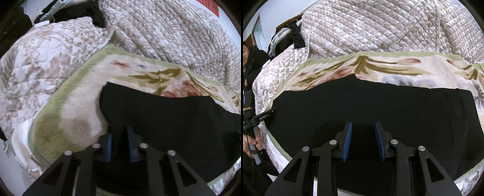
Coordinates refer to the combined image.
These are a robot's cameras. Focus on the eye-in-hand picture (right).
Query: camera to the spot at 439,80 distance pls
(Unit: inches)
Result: It's 7.2 inches away.
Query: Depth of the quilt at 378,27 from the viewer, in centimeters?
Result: Roughly 33.3 centimeters from the viewpoint.
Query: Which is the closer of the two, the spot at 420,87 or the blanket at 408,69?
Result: The spot at 420,87 is closer to the camera.
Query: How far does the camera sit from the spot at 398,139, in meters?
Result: About 0.109 meters.
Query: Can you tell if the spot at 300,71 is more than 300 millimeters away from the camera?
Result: Yes.
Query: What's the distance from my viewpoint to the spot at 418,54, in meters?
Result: Its depth is about 0.303 meters.
